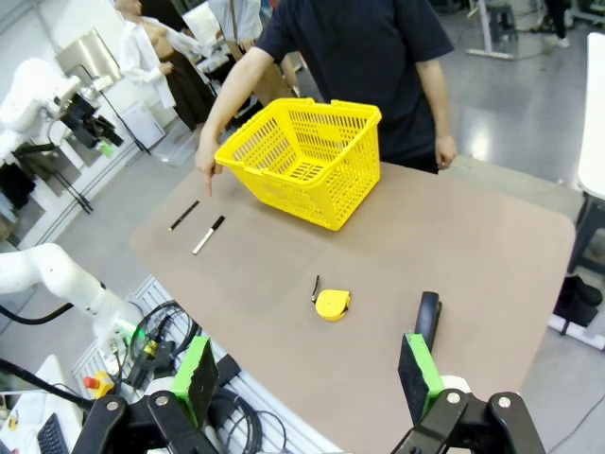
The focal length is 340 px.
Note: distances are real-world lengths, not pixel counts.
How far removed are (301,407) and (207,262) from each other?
46.7 centimetres

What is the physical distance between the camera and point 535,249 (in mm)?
550

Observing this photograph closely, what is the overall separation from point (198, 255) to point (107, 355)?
0.478 m

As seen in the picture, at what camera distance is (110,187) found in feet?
12.727

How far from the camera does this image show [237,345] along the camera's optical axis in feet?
2.220

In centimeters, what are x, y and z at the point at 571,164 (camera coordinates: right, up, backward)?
(167.9, 43.8, -164.2)

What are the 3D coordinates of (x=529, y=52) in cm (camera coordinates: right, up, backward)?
(224.9, 179.7, -251.8)

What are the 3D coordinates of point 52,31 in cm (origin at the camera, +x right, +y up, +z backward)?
(-300.1, 243.0, -278.6)

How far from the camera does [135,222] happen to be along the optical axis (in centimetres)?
302.0

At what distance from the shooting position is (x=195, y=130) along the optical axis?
2.362 metres

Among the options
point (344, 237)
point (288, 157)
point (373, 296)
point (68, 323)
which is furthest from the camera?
point (68, 323)

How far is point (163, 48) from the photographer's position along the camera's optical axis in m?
1.996

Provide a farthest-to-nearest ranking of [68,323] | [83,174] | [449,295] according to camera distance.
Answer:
[83,174]
[68,323]
[449,295]

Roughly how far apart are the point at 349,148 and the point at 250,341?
1.412 feet

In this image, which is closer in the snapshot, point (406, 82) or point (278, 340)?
point (278, 340)

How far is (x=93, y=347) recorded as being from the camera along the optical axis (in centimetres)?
105.0

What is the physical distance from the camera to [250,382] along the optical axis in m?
0.764

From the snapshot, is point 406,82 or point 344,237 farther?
point 406,82

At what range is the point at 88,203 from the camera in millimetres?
3849

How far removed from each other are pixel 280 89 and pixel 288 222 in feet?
5.584

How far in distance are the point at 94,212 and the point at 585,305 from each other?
14.958 feet

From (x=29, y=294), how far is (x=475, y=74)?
5.350m

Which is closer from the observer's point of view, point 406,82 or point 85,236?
point 406,82
